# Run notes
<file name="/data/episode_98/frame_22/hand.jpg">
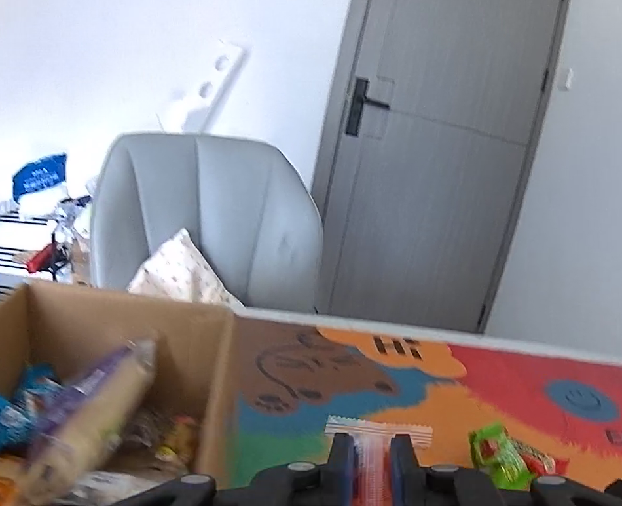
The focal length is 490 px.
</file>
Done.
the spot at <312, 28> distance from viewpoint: 1.75 m
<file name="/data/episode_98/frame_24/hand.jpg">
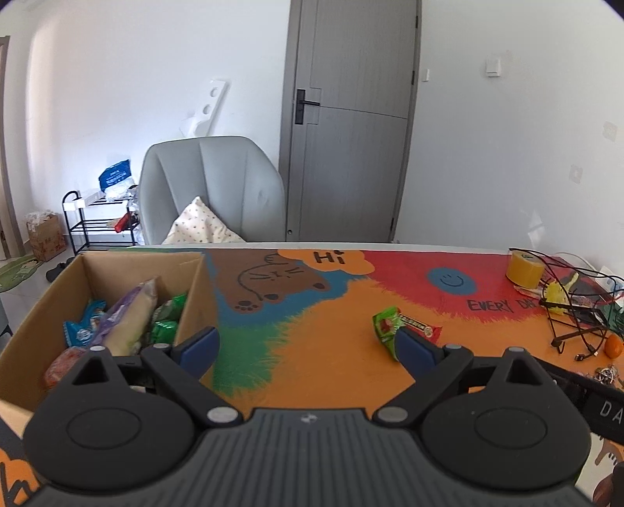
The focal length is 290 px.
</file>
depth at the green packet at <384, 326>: 0.31 m
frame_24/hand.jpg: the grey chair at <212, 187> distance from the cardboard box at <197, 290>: 0.72 m
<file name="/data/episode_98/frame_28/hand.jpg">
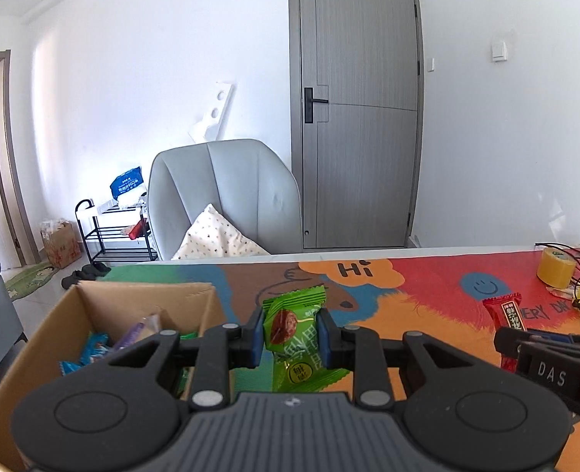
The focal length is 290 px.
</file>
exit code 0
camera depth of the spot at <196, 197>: 0.80 m
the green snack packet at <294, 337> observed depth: 0.13 m
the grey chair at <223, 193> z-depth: 0.86 m
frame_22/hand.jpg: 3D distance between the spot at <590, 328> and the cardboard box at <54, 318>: 1.43 m
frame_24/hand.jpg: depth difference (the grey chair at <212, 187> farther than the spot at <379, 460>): 0.82 m
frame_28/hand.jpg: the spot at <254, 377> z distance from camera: 0.26 m
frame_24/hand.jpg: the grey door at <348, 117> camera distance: 1.68 m
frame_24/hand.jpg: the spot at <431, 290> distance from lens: 0.43 m
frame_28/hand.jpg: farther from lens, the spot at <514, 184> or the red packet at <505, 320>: the spot at <514, 184>
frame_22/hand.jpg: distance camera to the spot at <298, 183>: 0.99 m
